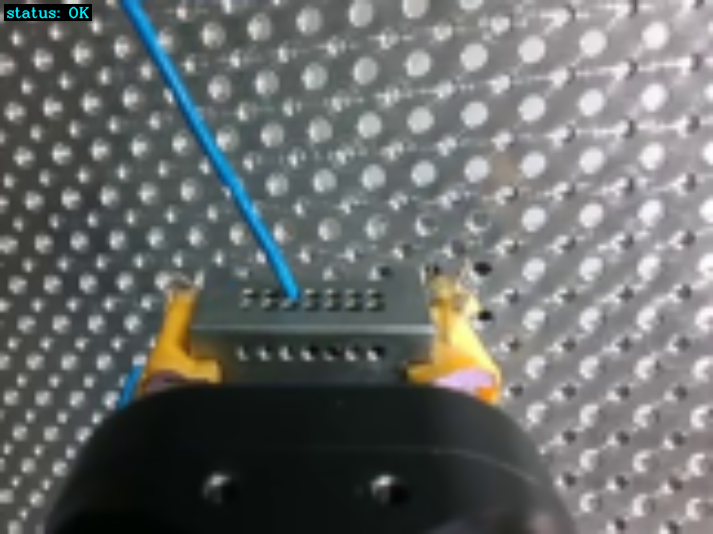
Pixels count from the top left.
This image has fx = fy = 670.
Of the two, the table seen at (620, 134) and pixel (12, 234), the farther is pixel (12, 234).
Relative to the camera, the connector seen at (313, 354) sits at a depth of 5 inches.
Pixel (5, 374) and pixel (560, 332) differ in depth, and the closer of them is pixel (560, 332).
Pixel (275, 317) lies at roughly 5 inches from the camera.
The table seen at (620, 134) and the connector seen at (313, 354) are 7 inches apart.
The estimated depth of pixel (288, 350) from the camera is 5 inches.
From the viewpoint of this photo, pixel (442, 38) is 10 inches away.
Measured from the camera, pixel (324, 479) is 3 inches away.
